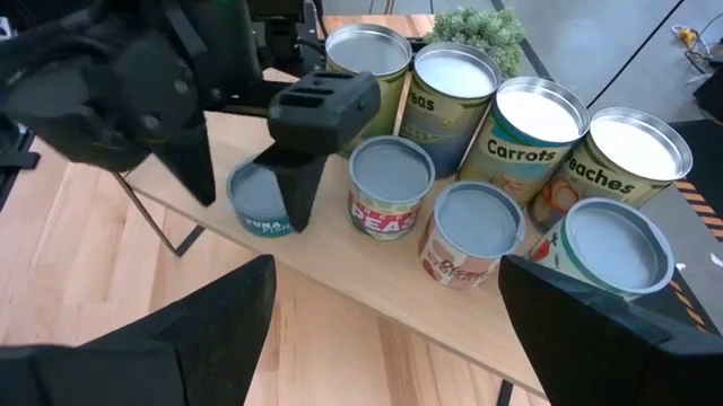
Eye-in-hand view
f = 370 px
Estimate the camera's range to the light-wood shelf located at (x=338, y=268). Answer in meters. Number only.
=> 0.286
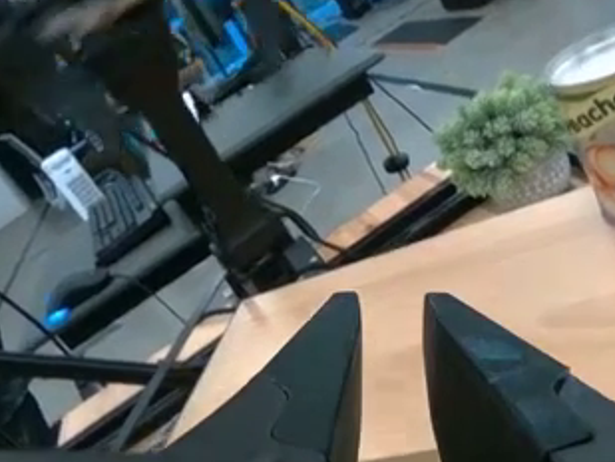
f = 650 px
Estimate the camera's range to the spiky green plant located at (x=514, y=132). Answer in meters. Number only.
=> 0.651
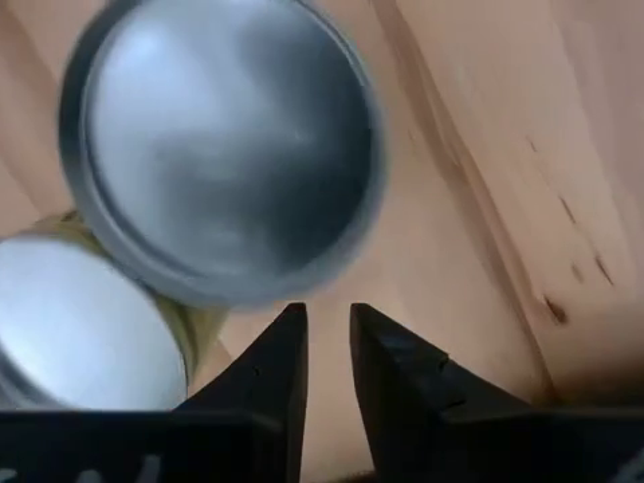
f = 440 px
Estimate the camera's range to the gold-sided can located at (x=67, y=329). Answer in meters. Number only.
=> 0.109
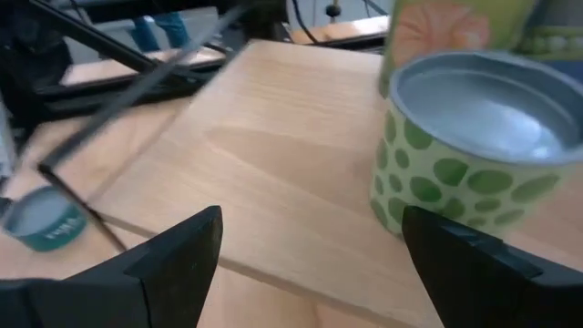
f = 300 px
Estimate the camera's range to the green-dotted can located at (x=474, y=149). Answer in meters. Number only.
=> 0.083
